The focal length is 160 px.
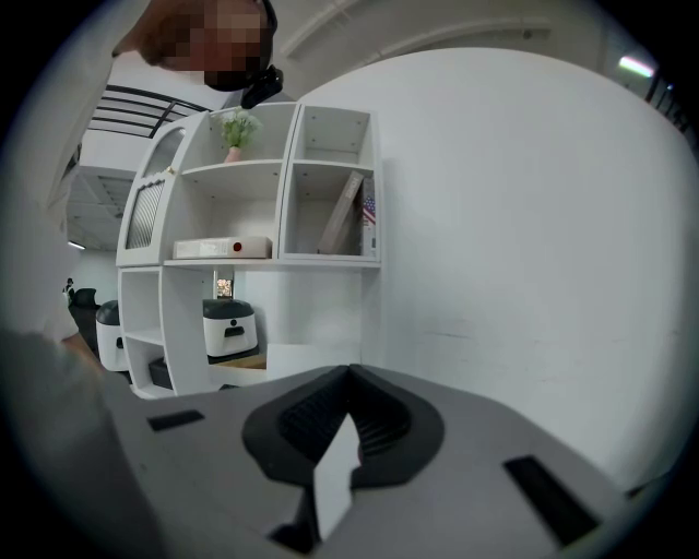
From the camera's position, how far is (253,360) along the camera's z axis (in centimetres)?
102.3

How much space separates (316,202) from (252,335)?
124.1 cm

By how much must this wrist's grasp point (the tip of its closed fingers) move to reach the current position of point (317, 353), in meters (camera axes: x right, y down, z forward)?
(-0.133, 0.253, 0.550)

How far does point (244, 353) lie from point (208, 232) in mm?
1047

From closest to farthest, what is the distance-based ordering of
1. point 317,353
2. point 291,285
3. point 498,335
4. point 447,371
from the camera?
point 498,335 < point 447,371 < point 317,353 < point 291,285

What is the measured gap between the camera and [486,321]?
1.448ft

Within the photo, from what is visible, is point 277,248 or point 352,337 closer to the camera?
point 277,248

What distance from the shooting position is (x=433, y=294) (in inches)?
22.49

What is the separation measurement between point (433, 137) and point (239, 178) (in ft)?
2.68

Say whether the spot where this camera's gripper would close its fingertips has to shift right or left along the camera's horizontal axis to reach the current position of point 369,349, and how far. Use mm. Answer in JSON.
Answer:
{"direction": "right", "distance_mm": 77}

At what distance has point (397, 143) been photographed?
66.6cm

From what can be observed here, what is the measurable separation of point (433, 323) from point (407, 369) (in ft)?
0.74

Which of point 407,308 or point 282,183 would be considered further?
point 407,308

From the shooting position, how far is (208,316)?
987mm

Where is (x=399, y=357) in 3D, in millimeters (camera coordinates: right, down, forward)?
(205, 323, 642)

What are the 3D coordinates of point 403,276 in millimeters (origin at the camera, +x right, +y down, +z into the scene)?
(215, -16, 647)

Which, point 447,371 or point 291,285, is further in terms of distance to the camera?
point 291,285

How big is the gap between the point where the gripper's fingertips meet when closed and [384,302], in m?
0.37

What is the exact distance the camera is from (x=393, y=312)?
0.67 m

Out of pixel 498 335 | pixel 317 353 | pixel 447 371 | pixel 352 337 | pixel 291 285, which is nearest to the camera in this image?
pixel 498 335

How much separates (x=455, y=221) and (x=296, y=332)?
111.7 cm

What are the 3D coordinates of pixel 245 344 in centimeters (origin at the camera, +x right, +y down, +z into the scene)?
(-87.7, 53.1, 118.8)

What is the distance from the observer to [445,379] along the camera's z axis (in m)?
0.51

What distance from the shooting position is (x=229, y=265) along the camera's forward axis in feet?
1.37

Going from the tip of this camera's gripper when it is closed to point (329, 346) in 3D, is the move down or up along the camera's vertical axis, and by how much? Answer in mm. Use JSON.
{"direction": "down", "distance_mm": 230}

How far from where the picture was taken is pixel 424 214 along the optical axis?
59.6 cm

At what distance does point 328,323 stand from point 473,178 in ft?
3.14
